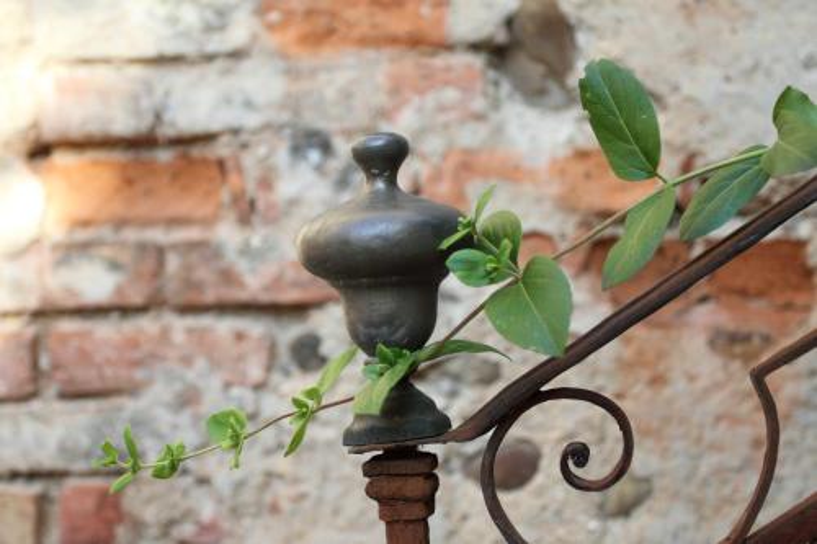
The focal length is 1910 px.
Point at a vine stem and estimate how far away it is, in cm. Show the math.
Location: (482, 304)
Opposite edges: (125, 466), (762, 152)
Span in the image = sqrt((762 - 125)^2 + (466 - 152)^2) = 710 px
True span: about 45.7 cm
Depth = focal length * true span / span in the image = 1910 * 45.7 / 710 = 122.9 cm
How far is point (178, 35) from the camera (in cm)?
187.1
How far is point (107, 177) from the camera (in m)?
1.875
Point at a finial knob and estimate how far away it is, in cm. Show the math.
Location: (381, 156)
Opposite edges: (357, 162), (407, 147)
Span in the image = sqrt((407 - 357)^2 + (162 - 147)^2) = 52 px
True span: about 3.5 cm
Depth = focal length * true span / span in the image = 1910 * 3.5 / 52 = 128.6 cm
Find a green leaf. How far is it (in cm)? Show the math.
Location: (621, 120)
Opposite edges: (597, 61), (647, 178)
Span in the image = sqrt((647 - 597)^2 + (178 - 61)^2) = 127 px
True span: about 8.1 cm
Depth = focal length * true span / span in the image = 1910 * 8.1 / 127 = 121.8 cm
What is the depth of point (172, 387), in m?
1.850
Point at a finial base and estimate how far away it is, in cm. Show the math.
Location: (399, 419)
Opposite edges: (343, 435), (438, 409)
Span in the image = sqrt((438 - 343)^2 + (435 - 409)^2) = 98 px
True span: about 6.3 cm
Depth = focal length * true span / span in the image = 1910 * 6.3 / 98 = 122.8 cm
